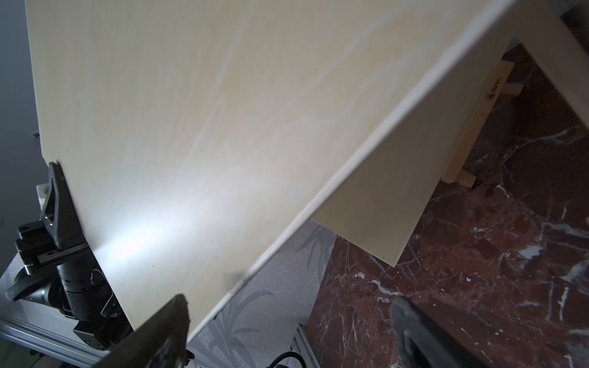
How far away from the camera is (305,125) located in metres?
0.07

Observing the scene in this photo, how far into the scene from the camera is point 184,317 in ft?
0.30

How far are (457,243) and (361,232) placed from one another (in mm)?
148

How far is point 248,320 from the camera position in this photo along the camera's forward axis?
0.74 metres

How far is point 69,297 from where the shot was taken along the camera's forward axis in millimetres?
274

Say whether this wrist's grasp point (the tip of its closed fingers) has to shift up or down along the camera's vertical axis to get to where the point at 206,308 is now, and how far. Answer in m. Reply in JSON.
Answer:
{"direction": "down", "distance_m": 0.018}

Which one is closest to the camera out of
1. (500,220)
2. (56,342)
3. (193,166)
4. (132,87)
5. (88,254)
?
(193,166)

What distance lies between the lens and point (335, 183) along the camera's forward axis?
0.06 metres

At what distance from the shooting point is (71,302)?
27.8cm

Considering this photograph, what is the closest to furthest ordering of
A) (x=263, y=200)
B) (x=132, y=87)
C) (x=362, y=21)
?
(x=362, y=21) → (x=263, y=200) → (x=132, y=87)

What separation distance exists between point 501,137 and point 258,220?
17.79 inches

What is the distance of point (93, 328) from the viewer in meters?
0.29

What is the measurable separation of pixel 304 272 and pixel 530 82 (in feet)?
2.41

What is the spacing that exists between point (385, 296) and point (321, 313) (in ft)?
0.93

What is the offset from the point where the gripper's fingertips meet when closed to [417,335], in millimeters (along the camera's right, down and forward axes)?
(47, 1, -19)

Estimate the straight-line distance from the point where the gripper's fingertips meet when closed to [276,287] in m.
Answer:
0.74

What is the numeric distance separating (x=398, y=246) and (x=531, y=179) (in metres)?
0.19

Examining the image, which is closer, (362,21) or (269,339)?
(362,21)

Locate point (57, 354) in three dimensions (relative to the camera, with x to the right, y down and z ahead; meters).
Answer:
(-0.719, 0.491, 0.644)

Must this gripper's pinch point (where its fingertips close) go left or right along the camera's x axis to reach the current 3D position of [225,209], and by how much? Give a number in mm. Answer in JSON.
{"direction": "left", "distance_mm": 30}

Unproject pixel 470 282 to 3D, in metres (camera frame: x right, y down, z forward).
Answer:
(0.260, 0.129, 0.294)

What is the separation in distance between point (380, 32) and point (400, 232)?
0.39 metres

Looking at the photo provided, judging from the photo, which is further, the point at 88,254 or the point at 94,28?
the point at 88,254

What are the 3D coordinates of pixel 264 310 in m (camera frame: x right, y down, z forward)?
(-0.084, 0.425, 0.754)

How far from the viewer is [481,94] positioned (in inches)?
13.29

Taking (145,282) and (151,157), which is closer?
(151,157)

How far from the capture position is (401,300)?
0.09 m
